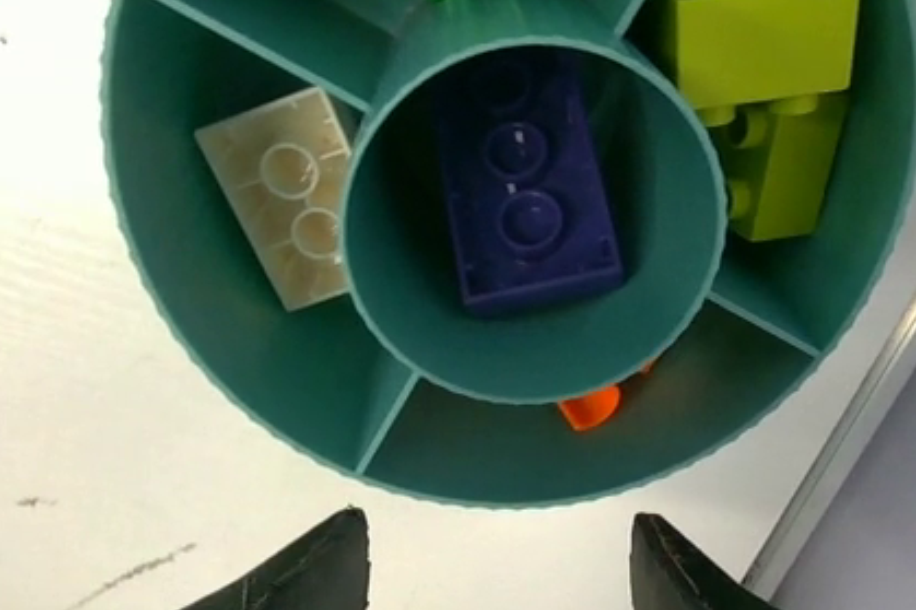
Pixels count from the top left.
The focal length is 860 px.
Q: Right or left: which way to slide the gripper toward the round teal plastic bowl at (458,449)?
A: Left
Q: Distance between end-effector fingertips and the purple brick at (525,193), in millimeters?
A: 69 mm
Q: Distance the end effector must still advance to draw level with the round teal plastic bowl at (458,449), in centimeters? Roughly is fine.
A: 5 cm
